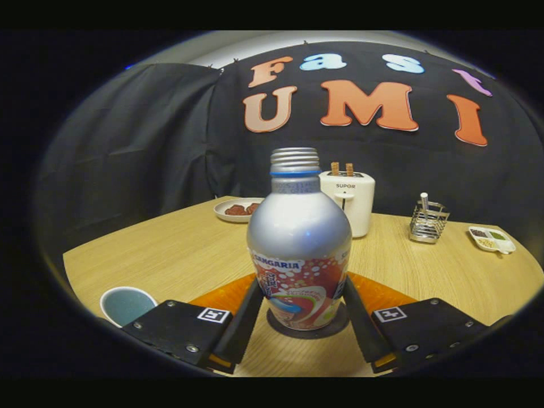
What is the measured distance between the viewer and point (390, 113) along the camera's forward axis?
53.3cm

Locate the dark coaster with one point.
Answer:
[339,327]

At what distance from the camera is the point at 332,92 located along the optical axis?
0.624 meters

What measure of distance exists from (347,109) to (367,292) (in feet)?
2.540

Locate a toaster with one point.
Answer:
(352, 198)

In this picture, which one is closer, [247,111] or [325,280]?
[325,280]

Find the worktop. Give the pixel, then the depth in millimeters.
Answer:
[179,255], 320 millimeters

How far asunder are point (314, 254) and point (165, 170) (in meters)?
0.919

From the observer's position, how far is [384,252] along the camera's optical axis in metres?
0.312

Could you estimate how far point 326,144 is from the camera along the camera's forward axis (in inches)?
28.70

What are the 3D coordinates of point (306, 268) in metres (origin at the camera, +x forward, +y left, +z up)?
(0.092, -0.018, -0.039)

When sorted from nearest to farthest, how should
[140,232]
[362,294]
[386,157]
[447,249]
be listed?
[362,294] < [447,249] < [140,232] < [386,157]

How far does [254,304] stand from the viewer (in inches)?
4.29

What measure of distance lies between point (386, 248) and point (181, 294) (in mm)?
390

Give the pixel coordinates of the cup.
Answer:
(126,304)

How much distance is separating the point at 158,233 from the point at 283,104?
0.783 metres

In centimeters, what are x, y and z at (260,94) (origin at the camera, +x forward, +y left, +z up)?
(78.6, 7.9, 63.1)

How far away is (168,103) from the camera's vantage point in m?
0.704

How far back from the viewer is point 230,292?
112mm

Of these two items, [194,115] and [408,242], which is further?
[194,115]

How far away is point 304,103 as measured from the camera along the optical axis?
0.709 meters

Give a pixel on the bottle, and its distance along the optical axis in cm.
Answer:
[299,249], 8.9 cm
